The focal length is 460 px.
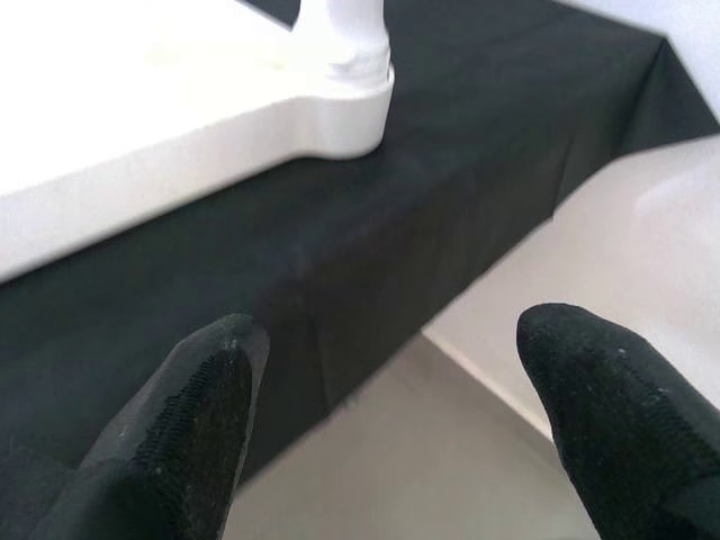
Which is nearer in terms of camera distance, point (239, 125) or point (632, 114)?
point (239, 125)

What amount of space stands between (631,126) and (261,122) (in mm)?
407

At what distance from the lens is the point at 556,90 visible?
1.125ft

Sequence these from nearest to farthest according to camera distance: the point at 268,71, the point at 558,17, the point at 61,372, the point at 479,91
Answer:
the point at 61,372, the point at 268,71, the point at 479,91, the point at 558,17

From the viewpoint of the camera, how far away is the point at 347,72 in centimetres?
23.2

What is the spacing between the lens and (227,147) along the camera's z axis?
0.220m

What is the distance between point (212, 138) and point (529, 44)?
0.301m

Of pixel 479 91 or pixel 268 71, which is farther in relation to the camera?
pixel 479 91

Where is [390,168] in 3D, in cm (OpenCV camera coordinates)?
(1.5, -5.8, 25.8)

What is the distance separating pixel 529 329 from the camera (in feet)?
0.314

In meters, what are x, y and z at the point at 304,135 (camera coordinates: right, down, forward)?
(-0.032, -0.072, 0.243)

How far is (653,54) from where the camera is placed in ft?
1.392

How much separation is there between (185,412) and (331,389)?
0.682 feet

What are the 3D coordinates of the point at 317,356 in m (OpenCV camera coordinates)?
(-0.024, 0.045, 0.244)

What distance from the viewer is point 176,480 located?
61 mm

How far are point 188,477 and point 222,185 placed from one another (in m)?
0.191

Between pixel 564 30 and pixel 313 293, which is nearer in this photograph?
pixel 313 293

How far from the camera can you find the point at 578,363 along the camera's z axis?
0.078m

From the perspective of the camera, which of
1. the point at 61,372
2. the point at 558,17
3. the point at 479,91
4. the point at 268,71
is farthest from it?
the point at 558,17

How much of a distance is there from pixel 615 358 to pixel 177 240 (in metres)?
0.190

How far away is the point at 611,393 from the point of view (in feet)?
0.231

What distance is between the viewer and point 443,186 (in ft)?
0.880
